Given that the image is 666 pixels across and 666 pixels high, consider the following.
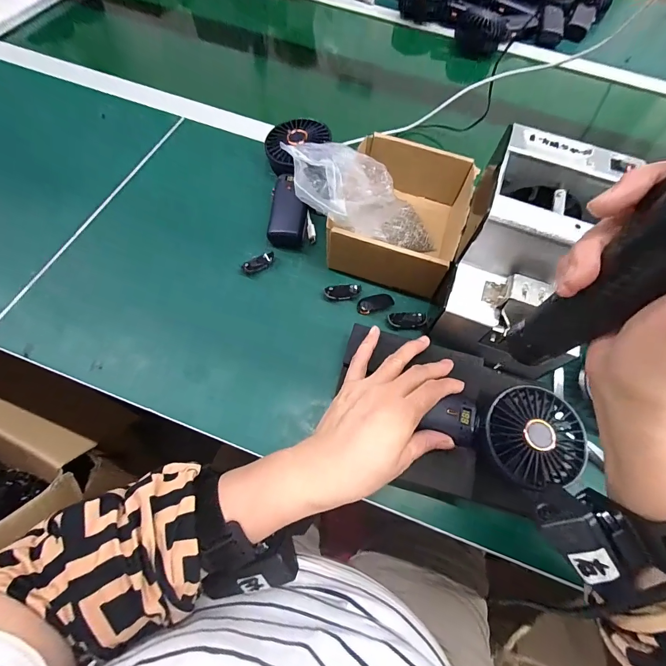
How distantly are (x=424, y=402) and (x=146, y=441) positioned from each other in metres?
0.691

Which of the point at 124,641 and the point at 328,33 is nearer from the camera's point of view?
the point at 124,641

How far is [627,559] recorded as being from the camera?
0.674 ft

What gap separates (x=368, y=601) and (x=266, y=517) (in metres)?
0.196

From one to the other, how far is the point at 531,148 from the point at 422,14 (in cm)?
60.2

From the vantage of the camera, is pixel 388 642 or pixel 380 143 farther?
pixel 380 143

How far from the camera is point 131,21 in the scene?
2.685 ft

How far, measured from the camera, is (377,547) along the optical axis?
0.531m

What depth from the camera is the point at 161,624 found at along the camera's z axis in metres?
0.248

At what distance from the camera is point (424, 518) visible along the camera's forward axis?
1.066 ft

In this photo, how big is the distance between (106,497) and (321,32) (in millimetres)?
1086

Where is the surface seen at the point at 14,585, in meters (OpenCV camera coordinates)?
(-0.202, 0.161, 0.223)

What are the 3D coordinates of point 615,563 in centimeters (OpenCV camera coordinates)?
(16.6, 13.5, 20.6)

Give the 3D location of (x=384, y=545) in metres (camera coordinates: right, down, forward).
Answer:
(0.078, 0.321, 0.530)

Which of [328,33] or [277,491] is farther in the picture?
[328,33]

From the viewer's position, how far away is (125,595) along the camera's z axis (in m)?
0.235

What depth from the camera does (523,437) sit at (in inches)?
11.83

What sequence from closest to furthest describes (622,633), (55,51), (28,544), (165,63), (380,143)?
(622,633) < (28,544) < (380,143) < (55,51) < (165,63)

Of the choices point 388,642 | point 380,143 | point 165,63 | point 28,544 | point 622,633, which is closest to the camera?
point 622,633

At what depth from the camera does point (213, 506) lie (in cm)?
25.1

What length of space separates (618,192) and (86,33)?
1.073 m

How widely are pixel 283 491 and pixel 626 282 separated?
0.240 meters

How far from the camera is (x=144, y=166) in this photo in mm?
494
